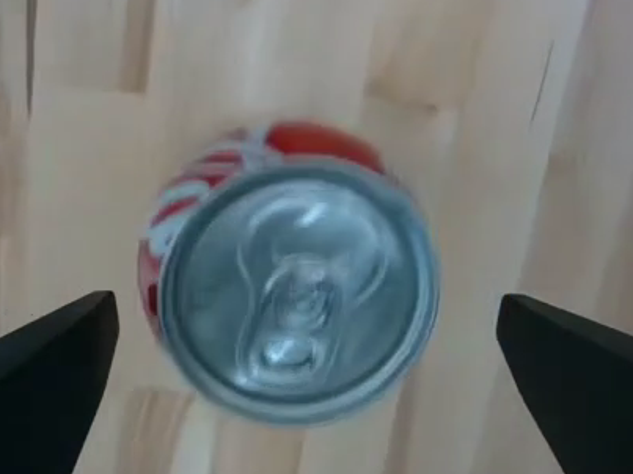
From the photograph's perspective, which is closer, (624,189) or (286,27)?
(286,27)

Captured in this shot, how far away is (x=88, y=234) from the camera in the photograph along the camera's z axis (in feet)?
0.68

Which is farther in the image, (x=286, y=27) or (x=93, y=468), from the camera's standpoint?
(x=93, y=468)

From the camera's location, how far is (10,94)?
187mm

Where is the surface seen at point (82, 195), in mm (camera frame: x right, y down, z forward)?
(-97, -17, 201)

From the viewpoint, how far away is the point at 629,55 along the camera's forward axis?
0.757 ft

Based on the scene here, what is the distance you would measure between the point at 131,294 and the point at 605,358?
0.18 m

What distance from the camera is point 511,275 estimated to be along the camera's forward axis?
0.808 ft

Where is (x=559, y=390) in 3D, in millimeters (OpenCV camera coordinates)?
(42, 27, 94)

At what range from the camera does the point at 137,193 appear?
205 millimetres

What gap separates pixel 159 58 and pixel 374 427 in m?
0.20

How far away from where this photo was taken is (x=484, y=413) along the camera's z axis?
26.3 centimetres

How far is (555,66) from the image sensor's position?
225 mm

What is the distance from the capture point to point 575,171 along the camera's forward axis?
240mm

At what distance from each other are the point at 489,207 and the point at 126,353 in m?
0.18

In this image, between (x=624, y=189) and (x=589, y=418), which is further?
(x=624, y=189)

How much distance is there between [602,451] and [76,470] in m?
0.23
